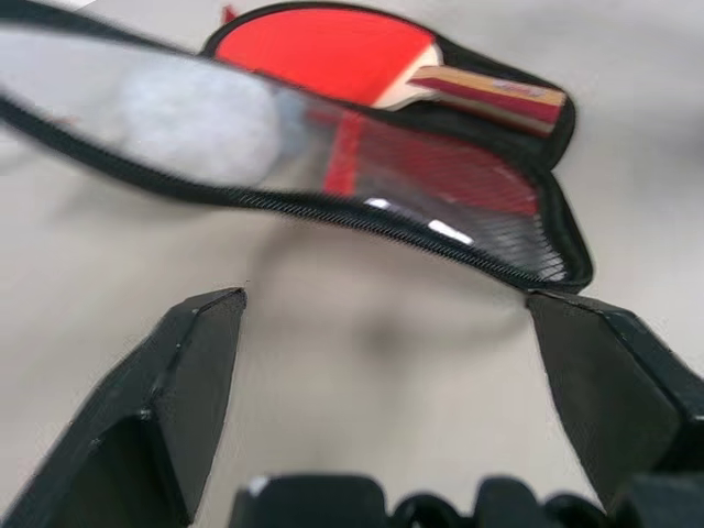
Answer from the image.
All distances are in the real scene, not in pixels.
Checking: how far is pixel (458, 100) from pixel (162, 452)? Answer: 9.5 inches
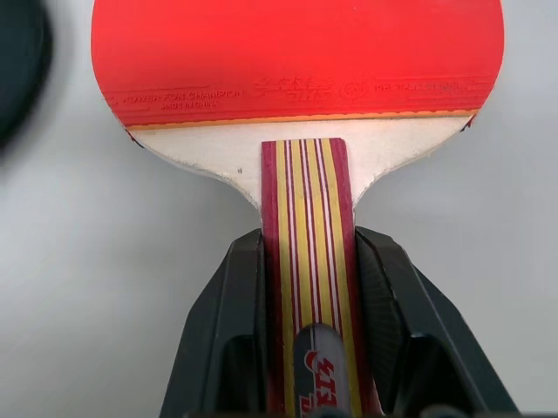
Checking: how far is pixel (307, 239) from pixel (259, 65)? Answer: 2.3 inches
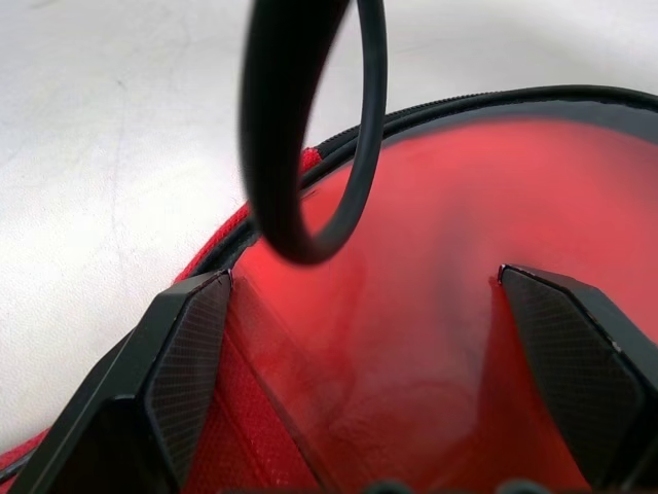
Checking: how far is pixel (76, 302) from pixel (474, 401)? Answer: 4.0 inches
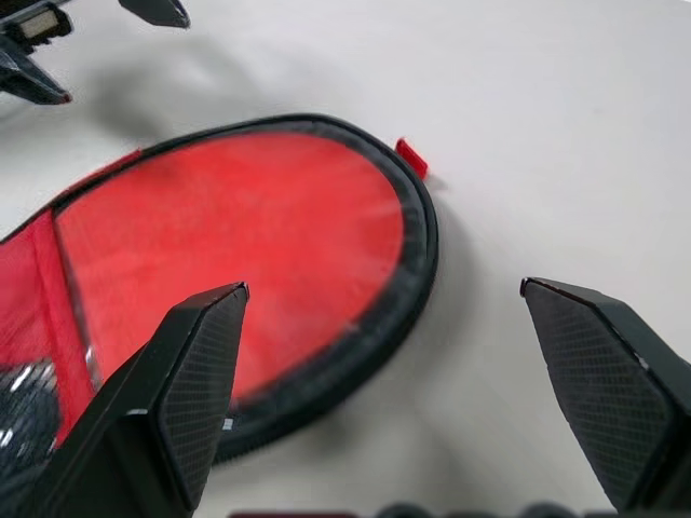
Checking: how far is pixel (153, 295) from pixel (324, 401)? Answer: 3.3 inches
